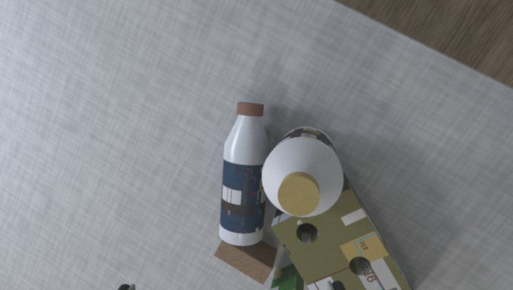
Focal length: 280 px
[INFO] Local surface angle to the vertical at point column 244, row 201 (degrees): 76
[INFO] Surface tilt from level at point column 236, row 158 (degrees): 11
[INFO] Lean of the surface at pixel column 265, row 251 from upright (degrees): 0
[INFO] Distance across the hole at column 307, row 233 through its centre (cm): 2.3
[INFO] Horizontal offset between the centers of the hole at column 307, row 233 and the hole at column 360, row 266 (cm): 6.1
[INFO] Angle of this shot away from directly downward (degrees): 15
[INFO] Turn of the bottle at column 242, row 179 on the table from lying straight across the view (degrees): 85
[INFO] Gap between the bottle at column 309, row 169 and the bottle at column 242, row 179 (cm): 0.5
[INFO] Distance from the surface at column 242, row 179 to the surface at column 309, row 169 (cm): 10.5
